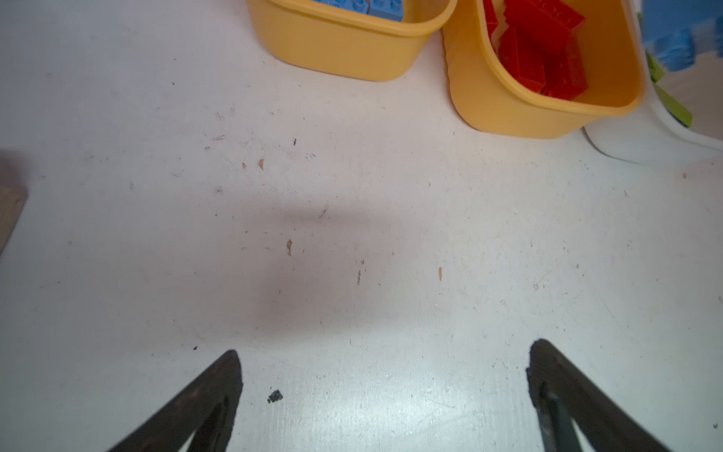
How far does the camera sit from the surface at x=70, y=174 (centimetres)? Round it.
Depth: 16 centimetres.
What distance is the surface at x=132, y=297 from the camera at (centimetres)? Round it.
That's 16 centimetres.
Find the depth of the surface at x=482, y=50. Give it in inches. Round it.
The camera is 7 inches from the surface at x=482, y=50.
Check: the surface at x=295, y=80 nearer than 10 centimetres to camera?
No.
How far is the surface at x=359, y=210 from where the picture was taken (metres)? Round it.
The camera is 0.20 metres from the surface at x=359, y=210.
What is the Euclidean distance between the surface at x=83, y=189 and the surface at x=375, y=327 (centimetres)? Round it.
Just about 21 centimetres.
